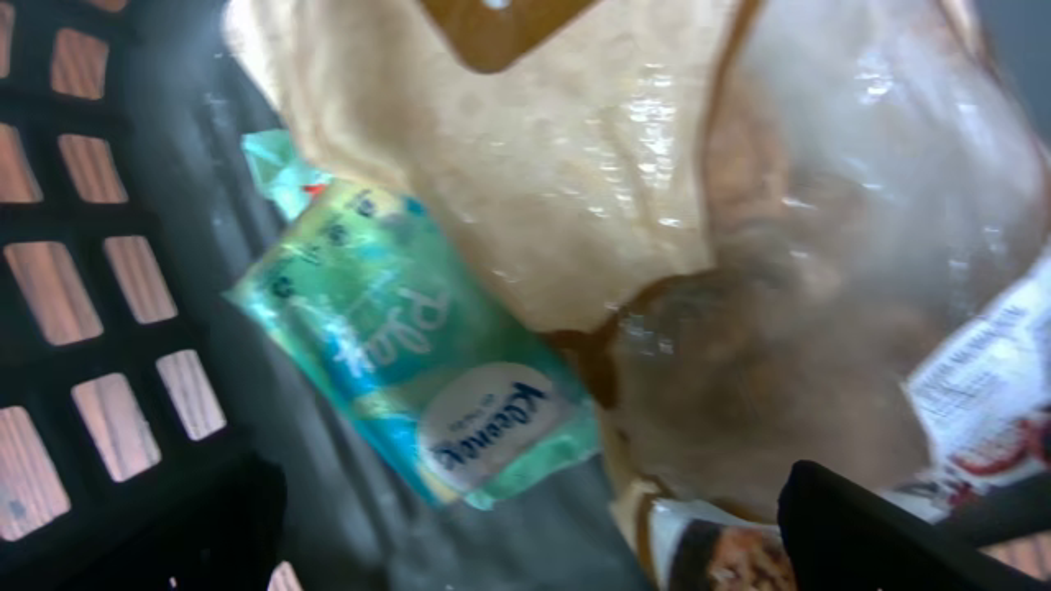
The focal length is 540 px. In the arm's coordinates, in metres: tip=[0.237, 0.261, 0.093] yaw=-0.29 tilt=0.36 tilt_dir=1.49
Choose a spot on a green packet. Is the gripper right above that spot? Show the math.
Green packet: at (457, 394)
Where the gripper would land: (533, 430)
Offset right in the image: about -0.016 m
Offset up in the image: about 0.010 m
Image right, in the arm's axes = (cos(yaw), sin(yaw)) = (cos(-0.29), sin(-0.29)) = (0.958, -0.286)
Image up, in the arm's axes = (-sin(yaw), cos(yaw)) = (0.286, 0.958)
Move = offset right * image right + offset up * image up = -0.016 * (0.958, -0.286) + 0.010 * (0.286, 0.958) = (-0.012, 0.014) m
Target = tip + move = (0.237, 0.261) + (-0.012, 0.014) = (0.225, 0.275) m
Length of the move = sqrt((-0.012)^2 + 0.014^2) = 0.018 m
Lined up (within 0.02 m)? 0.018 < 0.02, so yes
